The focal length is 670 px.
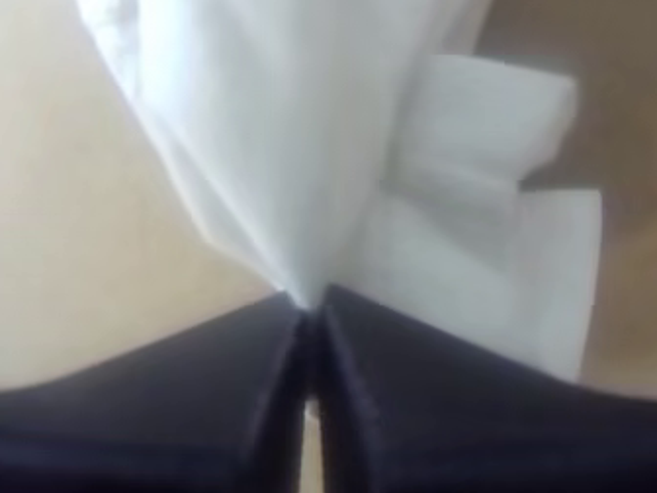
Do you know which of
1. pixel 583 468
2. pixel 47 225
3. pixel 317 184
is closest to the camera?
pixel 583 468

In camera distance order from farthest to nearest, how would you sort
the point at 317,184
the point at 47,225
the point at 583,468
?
1. the point at 47,225
2. the point at 317,184
3. the point at 583,468

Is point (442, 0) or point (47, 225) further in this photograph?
point (47, 225)

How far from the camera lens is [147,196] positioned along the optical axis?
8.56 inches

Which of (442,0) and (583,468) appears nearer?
(583,468)

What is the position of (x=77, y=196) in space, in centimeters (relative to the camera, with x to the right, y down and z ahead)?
(-8.9, -1.6, 22.8)

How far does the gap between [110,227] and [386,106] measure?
5.46 inches

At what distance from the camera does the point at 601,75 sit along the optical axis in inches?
6.21

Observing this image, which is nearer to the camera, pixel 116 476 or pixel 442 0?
pixel 116 476

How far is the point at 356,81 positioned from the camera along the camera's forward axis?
0.118 meters

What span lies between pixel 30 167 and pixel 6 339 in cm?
9.4

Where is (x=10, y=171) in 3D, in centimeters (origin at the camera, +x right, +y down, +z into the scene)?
(-12.0, -2.5, 23.4)

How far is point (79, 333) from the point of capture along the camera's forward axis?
0.257m

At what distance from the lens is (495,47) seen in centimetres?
16.3

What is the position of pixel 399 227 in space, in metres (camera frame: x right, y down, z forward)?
(0.014, -0.004, 0.131)

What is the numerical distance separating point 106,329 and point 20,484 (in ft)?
0.725

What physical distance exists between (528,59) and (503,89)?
42 millimetres

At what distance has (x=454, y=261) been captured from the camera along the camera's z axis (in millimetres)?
135

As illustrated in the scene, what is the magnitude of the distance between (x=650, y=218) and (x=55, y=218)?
200 mm

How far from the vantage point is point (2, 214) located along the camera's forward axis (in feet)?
0.803

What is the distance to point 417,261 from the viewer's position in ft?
0.436

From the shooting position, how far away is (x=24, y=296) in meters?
0.260

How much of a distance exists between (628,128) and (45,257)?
0.686 ft
